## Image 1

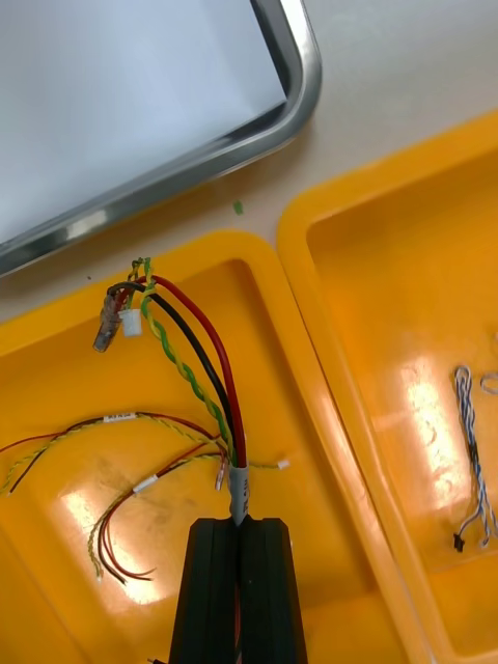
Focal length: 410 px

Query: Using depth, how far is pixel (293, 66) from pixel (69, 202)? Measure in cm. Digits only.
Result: 15.7
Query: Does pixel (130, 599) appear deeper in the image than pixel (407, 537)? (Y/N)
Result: Y
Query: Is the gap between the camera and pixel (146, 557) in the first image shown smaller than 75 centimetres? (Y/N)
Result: Y
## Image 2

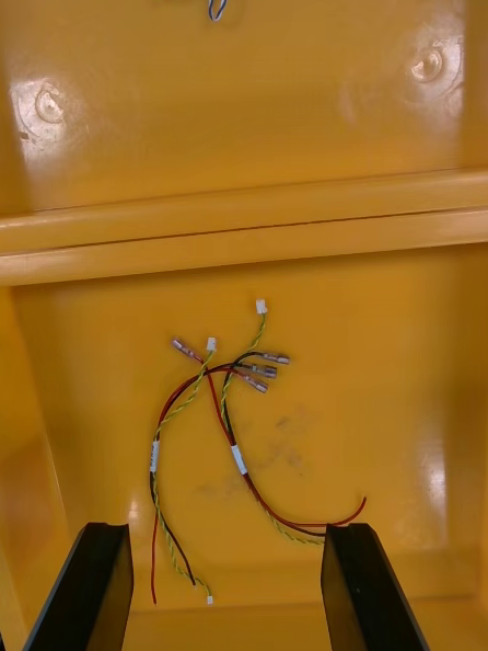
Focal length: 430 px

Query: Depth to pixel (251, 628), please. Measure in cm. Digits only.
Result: 31.4
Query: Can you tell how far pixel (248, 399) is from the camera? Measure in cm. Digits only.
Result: 28.4
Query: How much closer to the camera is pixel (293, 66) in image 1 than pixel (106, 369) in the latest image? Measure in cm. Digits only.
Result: 5.6
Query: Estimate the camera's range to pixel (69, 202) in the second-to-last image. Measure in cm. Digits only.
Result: 26.1
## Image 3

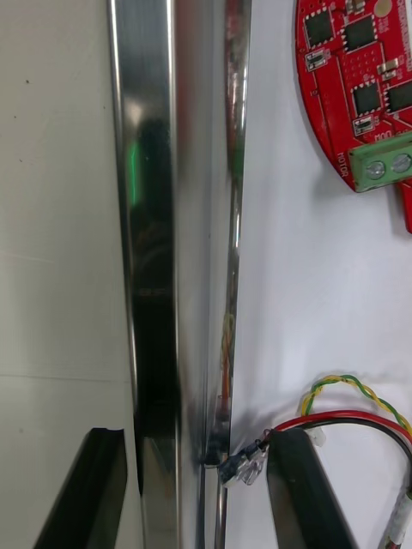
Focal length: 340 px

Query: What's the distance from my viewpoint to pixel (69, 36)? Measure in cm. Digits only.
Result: 8.0
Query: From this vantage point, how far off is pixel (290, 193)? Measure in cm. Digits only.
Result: 8.9
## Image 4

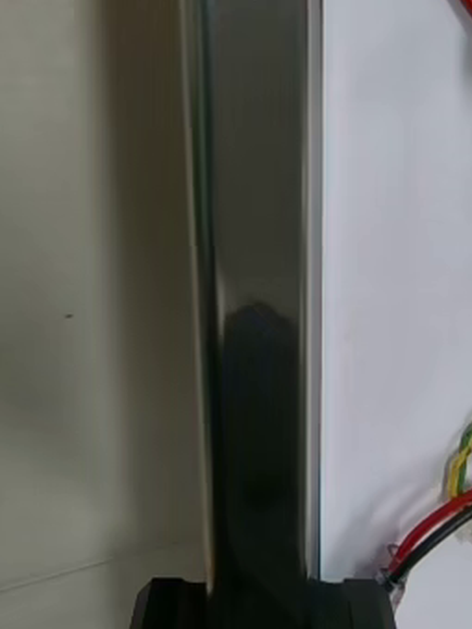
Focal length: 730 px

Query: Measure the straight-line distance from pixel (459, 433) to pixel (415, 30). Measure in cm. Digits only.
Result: 7.3
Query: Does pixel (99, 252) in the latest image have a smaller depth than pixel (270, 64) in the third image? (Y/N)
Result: N
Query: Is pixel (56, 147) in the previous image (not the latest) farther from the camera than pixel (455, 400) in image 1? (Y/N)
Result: N
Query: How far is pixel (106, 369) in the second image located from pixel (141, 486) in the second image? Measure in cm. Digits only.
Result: 8.9
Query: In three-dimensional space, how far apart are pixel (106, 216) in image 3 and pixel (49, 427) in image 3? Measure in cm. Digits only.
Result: 8.5
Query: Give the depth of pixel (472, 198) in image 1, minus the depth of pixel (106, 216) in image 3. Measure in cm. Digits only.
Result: 16.2
